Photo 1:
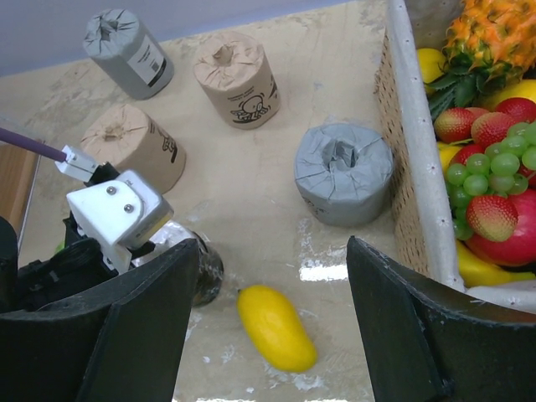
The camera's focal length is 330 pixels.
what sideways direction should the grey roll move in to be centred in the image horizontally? Right.
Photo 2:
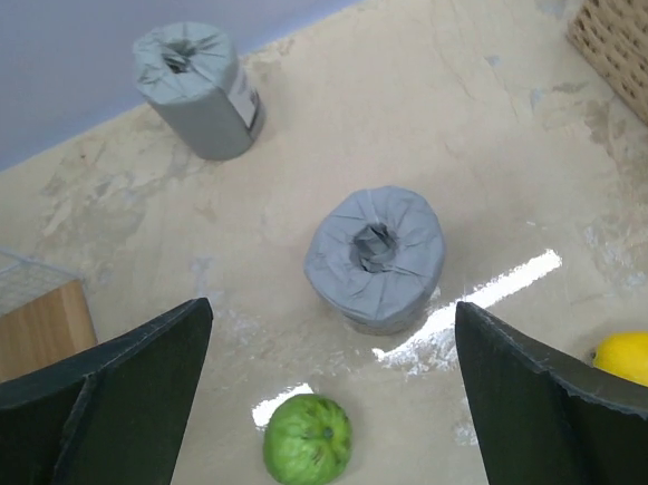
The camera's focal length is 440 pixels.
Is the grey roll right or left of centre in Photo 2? Left.
